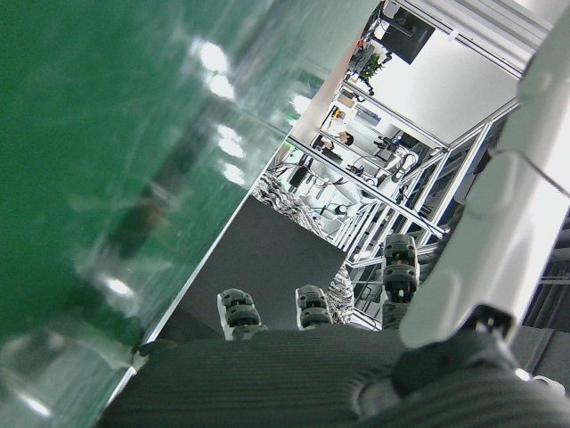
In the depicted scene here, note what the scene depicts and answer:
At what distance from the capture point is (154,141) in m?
0.14

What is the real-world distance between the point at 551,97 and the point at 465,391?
0.319ft

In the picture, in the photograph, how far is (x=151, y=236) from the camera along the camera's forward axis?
0.16 meters

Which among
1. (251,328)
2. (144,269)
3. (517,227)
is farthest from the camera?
(251,328)

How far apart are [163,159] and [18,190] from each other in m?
0.04

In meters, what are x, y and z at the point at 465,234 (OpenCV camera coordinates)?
(0.043, 0.004, 0.100)

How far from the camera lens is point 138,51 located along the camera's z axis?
131 millimetres

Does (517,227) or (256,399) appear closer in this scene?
(517,227)

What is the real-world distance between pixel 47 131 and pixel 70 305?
0.06 meters

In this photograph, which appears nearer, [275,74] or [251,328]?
[275,74]

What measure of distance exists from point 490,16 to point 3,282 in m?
0.59

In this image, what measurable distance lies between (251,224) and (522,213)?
557mm

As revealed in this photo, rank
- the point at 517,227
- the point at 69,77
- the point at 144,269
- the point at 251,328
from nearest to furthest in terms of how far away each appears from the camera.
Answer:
the point at 517,227 < the point at 69,77 < the point at 144,269 < the point at 251,328

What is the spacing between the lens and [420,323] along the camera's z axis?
0.10 m

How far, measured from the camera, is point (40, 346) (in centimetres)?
13.9

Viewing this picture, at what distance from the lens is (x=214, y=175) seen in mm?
188

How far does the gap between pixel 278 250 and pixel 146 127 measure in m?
0.50

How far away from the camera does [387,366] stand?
14.3 cm

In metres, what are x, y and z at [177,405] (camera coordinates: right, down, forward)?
(-0.035, 0.061, 0.135)

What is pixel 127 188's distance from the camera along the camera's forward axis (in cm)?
13.7

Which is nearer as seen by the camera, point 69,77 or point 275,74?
point 69,77

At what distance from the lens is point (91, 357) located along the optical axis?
16.9 centimetres

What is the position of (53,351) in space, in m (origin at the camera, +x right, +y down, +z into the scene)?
(-0.080, 0.046, 0.142)
